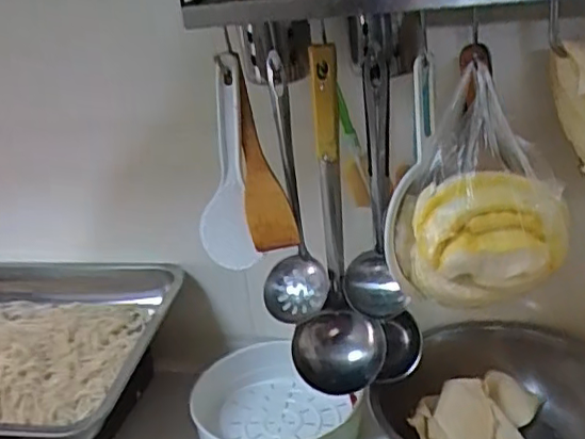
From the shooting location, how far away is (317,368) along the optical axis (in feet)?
2.176

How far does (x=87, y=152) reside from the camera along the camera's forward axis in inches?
35.75

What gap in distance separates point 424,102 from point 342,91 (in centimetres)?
7.8

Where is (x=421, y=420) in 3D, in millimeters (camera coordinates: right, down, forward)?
(140, 219, 710)

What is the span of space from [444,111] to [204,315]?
0.462 meters

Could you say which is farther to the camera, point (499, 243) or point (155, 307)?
point (155, 307)

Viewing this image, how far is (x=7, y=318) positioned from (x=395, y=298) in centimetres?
53.9

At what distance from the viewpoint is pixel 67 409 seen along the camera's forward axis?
716 mm

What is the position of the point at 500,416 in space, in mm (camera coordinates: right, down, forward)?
(228, 216, 712)

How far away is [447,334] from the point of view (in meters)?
0.807

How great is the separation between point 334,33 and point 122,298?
0.475m

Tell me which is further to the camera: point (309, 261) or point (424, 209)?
point (309, 261)

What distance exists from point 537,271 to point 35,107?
665mm

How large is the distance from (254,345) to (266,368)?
3.5cm

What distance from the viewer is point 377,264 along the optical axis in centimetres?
64.8

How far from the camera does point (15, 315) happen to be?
2.924 ft

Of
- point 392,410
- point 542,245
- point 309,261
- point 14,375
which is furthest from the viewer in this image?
point 392,410

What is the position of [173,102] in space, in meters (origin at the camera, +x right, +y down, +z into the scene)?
(-0.134, -0.131, 0.746)

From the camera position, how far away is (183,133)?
863 millimetres

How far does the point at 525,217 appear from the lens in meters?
0.529

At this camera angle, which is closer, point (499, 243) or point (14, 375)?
point (499, 243)

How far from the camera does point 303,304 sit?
68.1 centimetres

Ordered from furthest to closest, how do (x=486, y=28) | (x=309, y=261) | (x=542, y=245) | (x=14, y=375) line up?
(x=14, y=375) > (x=309, y=261) > (x=486, y=28) > (x=542, y=245)
